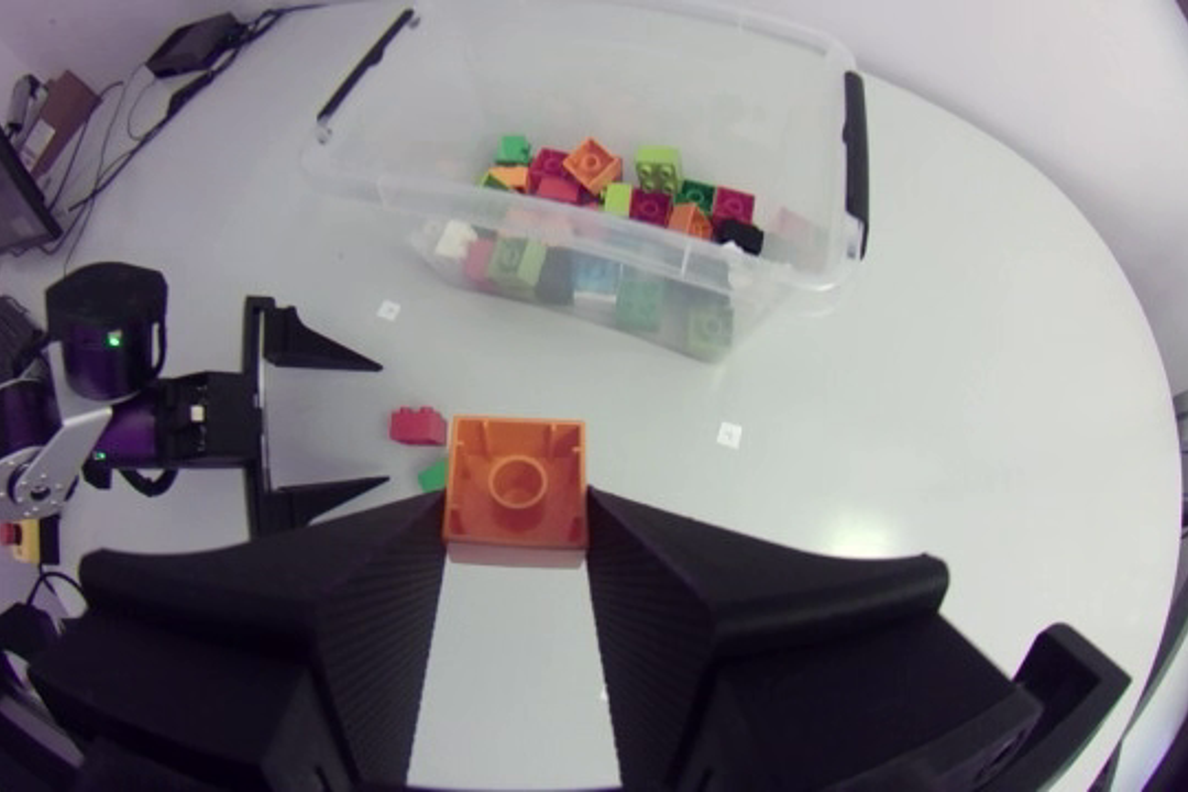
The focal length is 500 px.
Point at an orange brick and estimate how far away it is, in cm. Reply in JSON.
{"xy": [513, 502], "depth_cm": 10.0}
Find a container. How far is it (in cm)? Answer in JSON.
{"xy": [709, 80], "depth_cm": 26.9}
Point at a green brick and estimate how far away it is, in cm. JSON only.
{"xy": [656, 157], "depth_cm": 33.6}
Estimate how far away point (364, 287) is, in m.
0.418
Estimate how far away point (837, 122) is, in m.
0.190
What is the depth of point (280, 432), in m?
0.393
